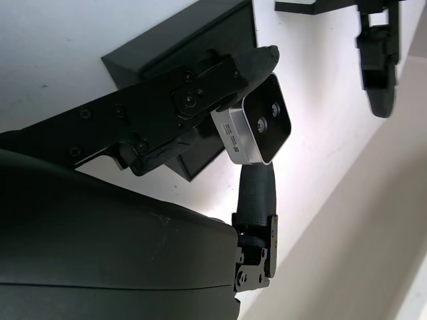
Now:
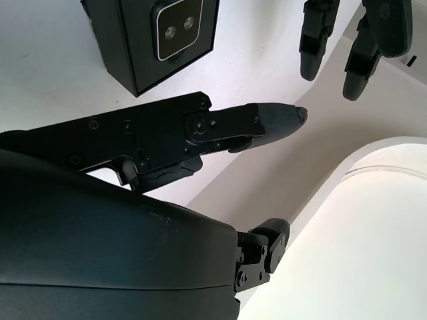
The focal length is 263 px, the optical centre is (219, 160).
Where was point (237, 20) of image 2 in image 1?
[284, 74]
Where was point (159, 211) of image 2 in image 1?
on the gripper
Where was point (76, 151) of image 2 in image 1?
on the gripper
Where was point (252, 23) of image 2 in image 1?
[301, 73]
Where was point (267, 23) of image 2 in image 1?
[317, 68]
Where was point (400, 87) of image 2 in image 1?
out of view
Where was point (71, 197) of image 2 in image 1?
on the gripper
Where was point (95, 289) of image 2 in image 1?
on the gripper
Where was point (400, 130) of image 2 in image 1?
out of view
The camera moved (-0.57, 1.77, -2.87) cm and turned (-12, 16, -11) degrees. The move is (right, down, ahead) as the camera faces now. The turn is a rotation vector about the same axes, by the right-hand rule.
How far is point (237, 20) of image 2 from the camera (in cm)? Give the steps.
Same point in image 1: (284, 74)
Lens distortion: small
Corrected for the turn = (284, 74) rotated by (12, -16, 11) degrees = (233, 21)
Disparity in x = 233 - 237 = -4 px, too small to triangulate
Estimated depth: about 29.3 cm
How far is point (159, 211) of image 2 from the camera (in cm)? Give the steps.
Same point in image 1: it moves with the camera, so can't triangulate
Estimated depth: about 6.8 cm
